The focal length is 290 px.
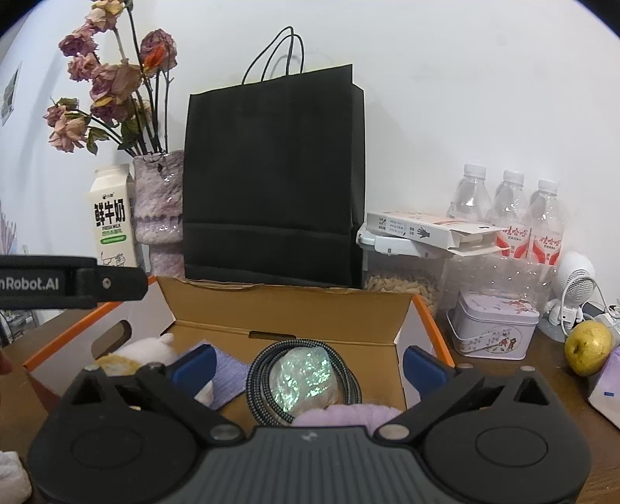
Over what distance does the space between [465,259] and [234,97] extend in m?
0.378

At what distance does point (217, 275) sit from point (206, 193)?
118 mm

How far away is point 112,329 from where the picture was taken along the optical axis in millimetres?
254

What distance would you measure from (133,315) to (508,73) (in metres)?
0.620

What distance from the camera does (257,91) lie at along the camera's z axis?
0.308 metres

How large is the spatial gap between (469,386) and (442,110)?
1.342ft

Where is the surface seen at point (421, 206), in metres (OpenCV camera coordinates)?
(0.163, -0.108, 0.396)

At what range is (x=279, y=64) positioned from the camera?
0.377 m

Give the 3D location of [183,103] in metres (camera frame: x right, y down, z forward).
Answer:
(-0.250, -0.345, 0.445)

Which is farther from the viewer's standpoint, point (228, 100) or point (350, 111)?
point (228, 100)

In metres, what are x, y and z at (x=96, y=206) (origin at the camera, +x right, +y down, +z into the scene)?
(-0.360, -0.124, 0.373)

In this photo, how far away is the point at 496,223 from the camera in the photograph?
330 millimetres

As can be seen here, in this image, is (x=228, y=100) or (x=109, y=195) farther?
(x=109, y=195)

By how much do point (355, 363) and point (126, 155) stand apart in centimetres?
65.7

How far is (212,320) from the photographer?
1.157ft

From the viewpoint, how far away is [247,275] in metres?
0.386

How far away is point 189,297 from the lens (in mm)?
346

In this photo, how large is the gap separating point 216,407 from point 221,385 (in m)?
0.030

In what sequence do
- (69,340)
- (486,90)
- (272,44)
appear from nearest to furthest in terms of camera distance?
1. (69,340)
2. (486,90)
3. (272,44)

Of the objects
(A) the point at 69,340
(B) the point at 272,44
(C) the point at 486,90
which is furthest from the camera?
(B) the point at 272,44

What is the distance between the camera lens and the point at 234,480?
4.1 cm

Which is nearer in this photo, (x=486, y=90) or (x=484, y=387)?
(x=484, y=387)

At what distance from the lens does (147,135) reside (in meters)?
0.386
